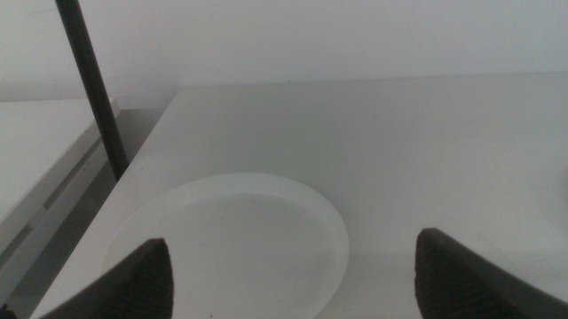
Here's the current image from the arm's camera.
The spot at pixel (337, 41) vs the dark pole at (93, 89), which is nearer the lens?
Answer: The dark pole at (93, 89).
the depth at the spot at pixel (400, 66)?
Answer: Approx. 60.7 centimeters.
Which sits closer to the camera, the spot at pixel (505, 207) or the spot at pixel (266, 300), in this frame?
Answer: The spot at pixel (266, 300).
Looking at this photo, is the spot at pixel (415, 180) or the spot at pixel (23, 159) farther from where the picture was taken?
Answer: The spot at pixel (23, 159).
